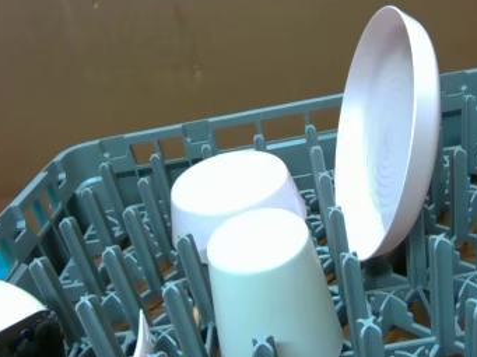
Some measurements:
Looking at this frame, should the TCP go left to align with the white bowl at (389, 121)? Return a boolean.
false

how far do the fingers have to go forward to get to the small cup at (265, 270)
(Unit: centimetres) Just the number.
11.3

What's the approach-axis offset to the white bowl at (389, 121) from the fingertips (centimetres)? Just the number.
26.6

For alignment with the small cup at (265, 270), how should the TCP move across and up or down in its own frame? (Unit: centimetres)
0.7 left / 6.8 down

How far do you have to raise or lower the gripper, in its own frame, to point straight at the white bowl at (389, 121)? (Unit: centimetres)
4.1 down

